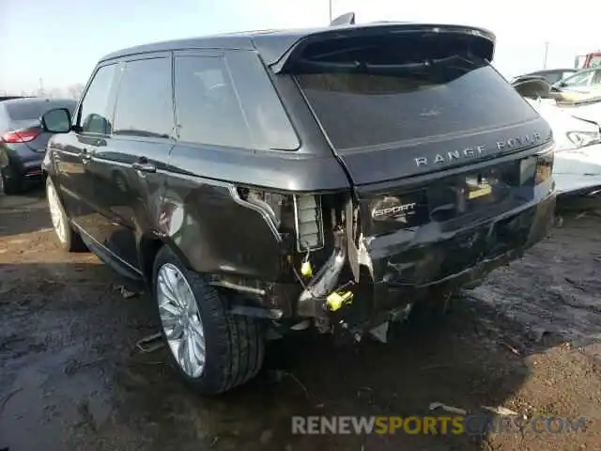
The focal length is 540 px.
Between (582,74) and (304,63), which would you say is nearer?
(304,63)

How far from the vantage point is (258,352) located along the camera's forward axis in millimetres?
2756

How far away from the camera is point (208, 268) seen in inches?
99.9

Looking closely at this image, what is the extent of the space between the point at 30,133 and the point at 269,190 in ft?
24.3

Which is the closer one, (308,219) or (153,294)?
(308,219)

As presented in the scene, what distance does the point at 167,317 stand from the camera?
317cm

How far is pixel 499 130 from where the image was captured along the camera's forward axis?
8.87 ft

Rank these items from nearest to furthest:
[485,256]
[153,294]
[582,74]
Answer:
[485,256] < [153,294] < [582,74]

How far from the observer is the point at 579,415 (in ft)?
8.65

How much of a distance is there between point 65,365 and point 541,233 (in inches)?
116

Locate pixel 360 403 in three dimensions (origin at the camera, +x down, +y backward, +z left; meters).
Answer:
(0.93, -2.80, -0.31)

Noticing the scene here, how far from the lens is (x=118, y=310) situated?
4.12 m

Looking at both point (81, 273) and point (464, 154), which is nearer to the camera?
point (464, 154)

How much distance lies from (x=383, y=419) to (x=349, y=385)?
33cm

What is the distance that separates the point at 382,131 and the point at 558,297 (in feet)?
7.87

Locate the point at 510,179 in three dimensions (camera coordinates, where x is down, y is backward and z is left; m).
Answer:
(-0.23, -2.69, -1.05)

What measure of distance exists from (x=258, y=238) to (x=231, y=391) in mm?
1163

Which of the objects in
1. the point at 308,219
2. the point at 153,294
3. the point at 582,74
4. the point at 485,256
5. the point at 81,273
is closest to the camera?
the point at 308,219

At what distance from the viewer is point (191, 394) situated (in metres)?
3.00

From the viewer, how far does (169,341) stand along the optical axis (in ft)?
10.4

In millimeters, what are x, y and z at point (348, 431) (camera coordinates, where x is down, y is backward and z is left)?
(1001, -2613, -235)

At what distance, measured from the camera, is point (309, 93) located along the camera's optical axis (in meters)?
2.36

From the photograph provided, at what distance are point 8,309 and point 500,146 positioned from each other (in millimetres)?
3818
